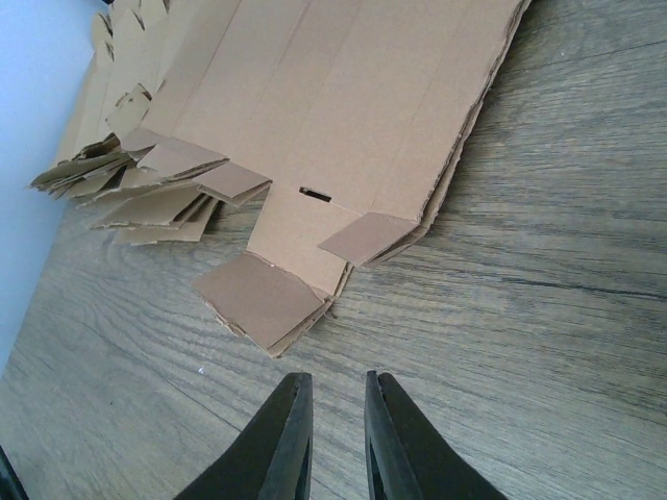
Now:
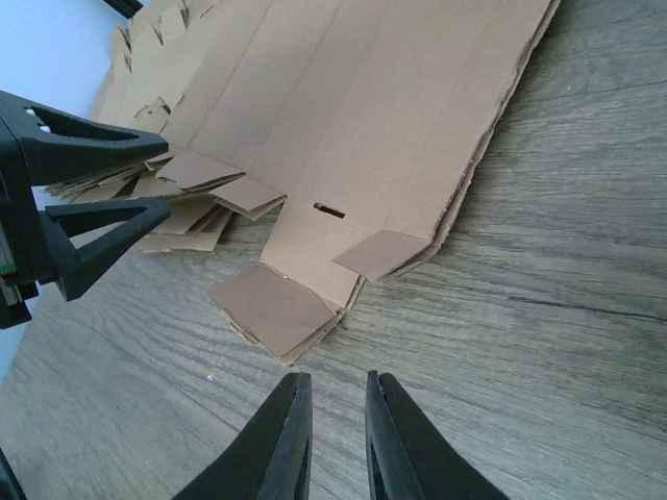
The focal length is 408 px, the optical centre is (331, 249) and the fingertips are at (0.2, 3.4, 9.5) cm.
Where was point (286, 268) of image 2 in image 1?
[272, 256]
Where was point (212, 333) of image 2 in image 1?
[201, 326]
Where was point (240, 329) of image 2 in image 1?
[225, 321]
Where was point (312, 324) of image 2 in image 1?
[299, 313]
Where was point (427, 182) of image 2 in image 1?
[415, 160]
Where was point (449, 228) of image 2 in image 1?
[438, 208]
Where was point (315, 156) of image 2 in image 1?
[299, 138]
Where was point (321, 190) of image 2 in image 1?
[306, 173]
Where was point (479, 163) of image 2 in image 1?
[468, 137]
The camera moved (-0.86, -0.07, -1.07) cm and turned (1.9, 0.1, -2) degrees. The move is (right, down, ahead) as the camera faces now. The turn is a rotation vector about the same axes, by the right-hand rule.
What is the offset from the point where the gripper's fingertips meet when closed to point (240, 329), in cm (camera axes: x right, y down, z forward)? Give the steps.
Same point in image 1: (225, 321)
Lens distortion: small
With the camera's turn undone = (225, 321) rotated by (-1.9, -0.1, 2) degrees = (221, 331)
Parallax in x = 221 - 240 = -19 px
Pixels from centre = 221 - 331 = -110 px
Depth = (focal length * move right - pixels from centre * move ahead) / parallax = (408 * (-0.86) - (-110) * (-1.07)) / (-19) = (-350.88 - 117.7) / (-19) = -468.58 / (-19) = 24.7 cm
Right of the camera = (x - centre x) * depth / focal length = (240 - 331) * 24.7 / 408 = -5.5 cm
Down from the camera = (y - centre y) * depth / focal length = (329 - 249) * 24.7 / 408 = 4.8 cm
Offset = (right, down, depth) - fingertips = (-5.5, 4.8, 24.7) - (0.2, 3.4, 9.5) = (-5.7, 1.4, 15.2) cm
Between the fingers? no
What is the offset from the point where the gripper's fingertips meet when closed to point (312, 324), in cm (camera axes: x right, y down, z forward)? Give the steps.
Same point in image 1: (299, 313)
Lens distortion: small
With the camera's turn undone = (299, 313) rotated by (-1.9, -0.1, 2) degrees = (296, 326)
Parallax in x = 296 - 312 = -16 px
Pixels from centre = 296 - 331 = -35 px
Depth = (focal length * move right - pixels from centre * move ahead) / parallax = (408 * (-0.86) - (-35) * (-1.07)) / (-16) = (-350.88 - 37.45) / (-16) = -388.33 / (-16) = 24.3 cm
Right of the camera = (x - centre x) * depth / focal length = (312 - 331) * 24.3 / 408 = -1.1 cm
Down from the camera = (y - centre y) * depth / focal length = (324 - 249) * 24.3 / 408 = 4.5 cm
Offset = (right, down, depth) - fingertips = (-1.1, 4.5, 24.3) - (0.2, 3.4, 9.5) = (-1.3, 1.1, 14.8) cm
Between the fingers? no
